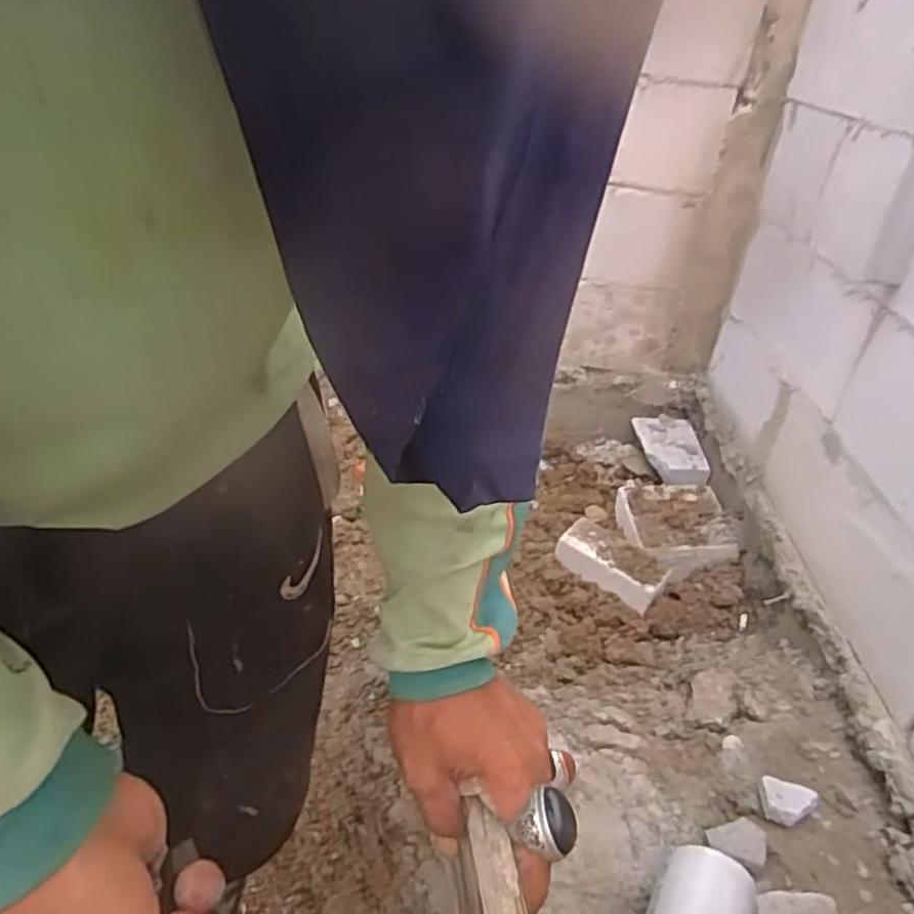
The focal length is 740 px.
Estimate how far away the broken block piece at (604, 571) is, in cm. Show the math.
Opposite edges: (564, 532), (655, 601)
Real size ≈ 21.5 cm
Apparent size = sqrt((655 - 564)^2 + (601 - 532)^2) = 114 px
Depth = focal length * real size / apparent size = 740 * 21.5 / 114 = 139.6 cm
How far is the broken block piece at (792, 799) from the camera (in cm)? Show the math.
Opposite edges: (758, 788), (818, 806)
Real size ≈ 7.5 cm
Apparent size = sqrt((818 - 758)^2 + (806 - 788)^2) = 63 px
Depth = focal length * real size / apparent size = 740 * 7.5 / 63 = 88.1 cm
